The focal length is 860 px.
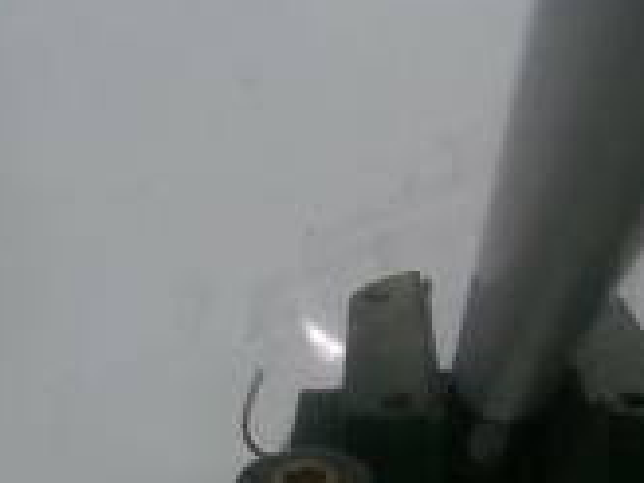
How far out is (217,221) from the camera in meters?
0.162

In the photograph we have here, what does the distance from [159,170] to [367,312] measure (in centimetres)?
8.6

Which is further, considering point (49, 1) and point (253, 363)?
point (49, 1)

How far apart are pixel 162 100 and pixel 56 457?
76mm

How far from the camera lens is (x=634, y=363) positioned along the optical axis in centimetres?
8.1

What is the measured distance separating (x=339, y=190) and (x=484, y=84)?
0.032 meters

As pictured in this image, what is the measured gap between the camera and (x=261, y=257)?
0.506 feet

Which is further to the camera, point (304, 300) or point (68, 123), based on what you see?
point (68, 123)

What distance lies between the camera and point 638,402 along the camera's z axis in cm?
7.5

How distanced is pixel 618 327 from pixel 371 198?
0.222 feet

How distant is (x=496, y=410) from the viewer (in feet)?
0.282

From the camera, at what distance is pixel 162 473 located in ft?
0.462

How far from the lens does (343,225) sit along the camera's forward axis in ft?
0.491

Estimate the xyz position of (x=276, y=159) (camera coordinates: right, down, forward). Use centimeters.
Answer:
(-0.8, -1.5, 16.4)

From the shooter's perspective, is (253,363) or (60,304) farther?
(60,304)

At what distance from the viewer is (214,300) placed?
154 mm

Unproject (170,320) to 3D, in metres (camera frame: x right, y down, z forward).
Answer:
(-0.027, 0.014, 0.156)
